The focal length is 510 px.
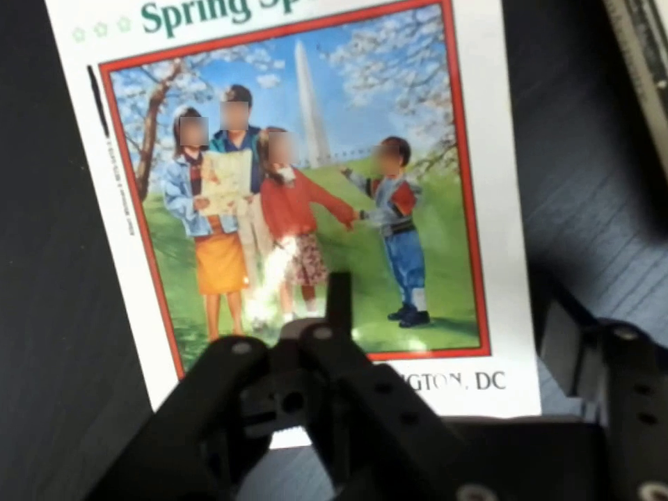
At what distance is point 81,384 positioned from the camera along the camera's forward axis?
203mm

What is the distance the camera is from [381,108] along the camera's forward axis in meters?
0.159

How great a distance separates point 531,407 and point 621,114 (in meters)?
0.099

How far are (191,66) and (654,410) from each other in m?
0.156

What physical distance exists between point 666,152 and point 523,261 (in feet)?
0.165

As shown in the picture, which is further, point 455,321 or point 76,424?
point 76,424

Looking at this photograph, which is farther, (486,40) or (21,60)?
(21,60)

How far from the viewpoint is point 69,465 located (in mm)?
212

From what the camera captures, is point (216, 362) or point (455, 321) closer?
point (216, 362)

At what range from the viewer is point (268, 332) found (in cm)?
18.3

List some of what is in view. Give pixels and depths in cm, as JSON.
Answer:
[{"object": "white-bordered book", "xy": [327, 209], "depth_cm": 16.9}]

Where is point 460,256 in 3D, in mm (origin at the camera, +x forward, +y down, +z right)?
(166, 2, 41)

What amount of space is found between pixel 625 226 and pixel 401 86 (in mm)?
83

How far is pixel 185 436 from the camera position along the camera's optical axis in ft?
0.292

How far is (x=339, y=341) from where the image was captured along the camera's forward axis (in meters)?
0.120

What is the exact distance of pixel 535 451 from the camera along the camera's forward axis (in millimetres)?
87

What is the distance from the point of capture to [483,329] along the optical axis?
0.170m

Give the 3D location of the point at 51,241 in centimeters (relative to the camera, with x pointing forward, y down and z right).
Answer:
(19.1, -0.3, -10.4)
